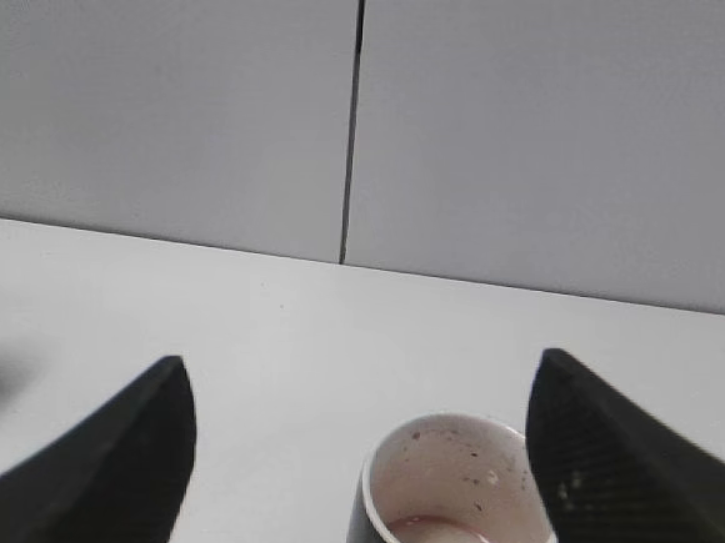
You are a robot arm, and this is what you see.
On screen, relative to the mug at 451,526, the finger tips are higher.
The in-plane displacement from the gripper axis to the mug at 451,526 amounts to 4.3 centimetres right and 16.0 centimetres down.
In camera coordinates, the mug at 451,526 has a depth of 29.8 centimetres.
